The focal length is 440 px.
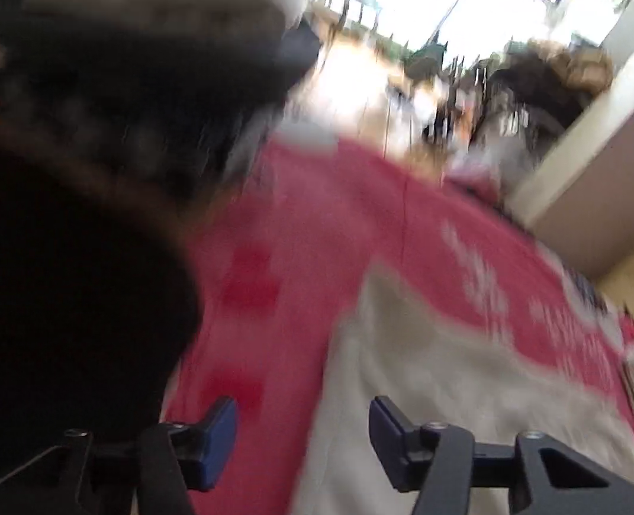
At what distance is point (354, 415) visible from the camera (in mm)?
314

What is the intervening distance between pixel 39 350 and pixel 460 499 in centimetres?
18.6

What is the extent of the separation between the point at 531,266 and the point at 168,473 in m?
0.67

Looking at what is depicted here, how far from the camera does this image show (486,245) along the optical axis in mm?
604

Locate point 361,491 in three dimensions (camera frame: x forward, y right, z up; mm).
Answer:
(270, 31, -157)

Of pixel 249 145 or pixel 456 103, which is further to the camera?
pixel 456 103

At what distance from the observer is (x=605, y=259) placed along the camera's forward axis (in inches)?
62.17

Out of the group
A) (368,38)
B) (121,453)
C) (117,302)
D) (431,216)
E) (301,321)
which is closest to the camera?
(121,453)

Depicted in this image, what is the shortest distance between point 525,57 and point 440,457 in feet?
7.04

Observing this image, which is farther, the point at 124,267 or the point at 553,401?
the point at 553,401

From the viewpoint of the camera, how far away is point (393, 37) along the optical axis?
2843 millimetres

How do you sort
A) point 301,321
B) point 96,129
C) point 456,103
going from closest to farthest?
1. point 96,129
2. point 301,321
3. point 456,103

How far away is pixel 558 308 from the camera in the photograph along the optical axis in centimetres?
60.2

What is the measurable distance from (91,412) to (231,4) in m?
0.27

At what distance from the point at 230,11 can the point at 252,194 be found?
0.20 m

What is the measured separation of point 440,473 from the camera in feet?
0.25

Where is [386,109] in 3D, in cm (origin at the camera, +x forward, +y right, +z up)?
(227.6, 37.4, 80.0)

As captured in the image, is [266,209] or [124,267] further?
[266,209]

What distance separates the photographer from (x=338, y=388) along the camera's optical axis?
1.071 ft

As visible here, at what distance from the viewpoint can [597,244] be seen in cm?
157.4

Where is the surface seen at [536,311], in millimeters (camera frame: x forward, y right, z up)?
(562, 305, -69)

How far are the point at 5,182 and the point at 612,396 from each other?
2.500ft

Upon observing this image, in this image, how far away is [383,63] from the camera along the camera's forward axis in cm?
267.5
